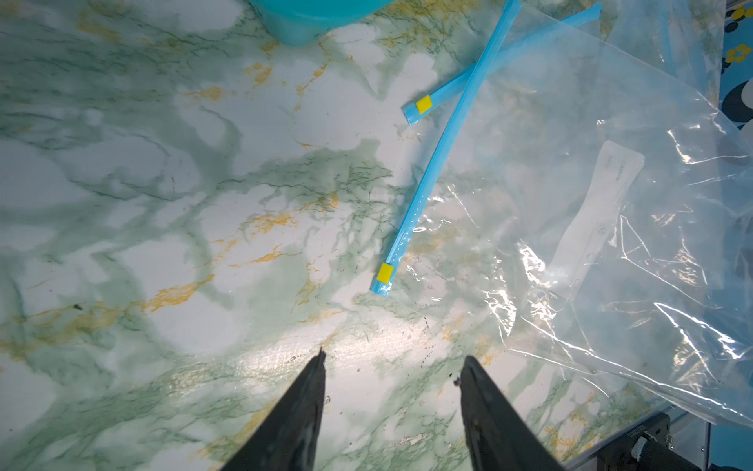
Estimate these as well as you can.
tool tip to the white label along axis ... 21 cm.
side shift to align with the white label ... 23 cm right.
